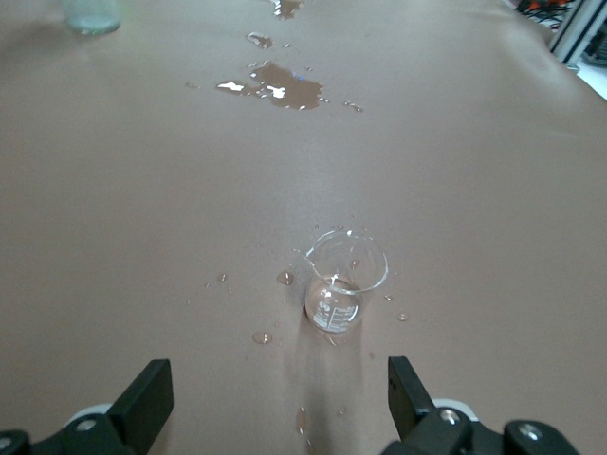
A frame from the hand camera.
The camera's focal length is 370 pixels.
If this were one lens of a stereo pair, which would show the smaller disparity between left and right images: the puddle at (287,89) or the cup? the puddle
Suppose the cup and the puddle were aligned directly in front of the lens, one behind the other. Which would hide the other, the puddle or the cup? the cup
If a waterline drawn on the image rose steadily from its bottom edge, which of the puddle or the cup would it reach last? the puddle
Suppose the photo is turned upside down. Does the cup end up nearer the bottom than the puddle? no
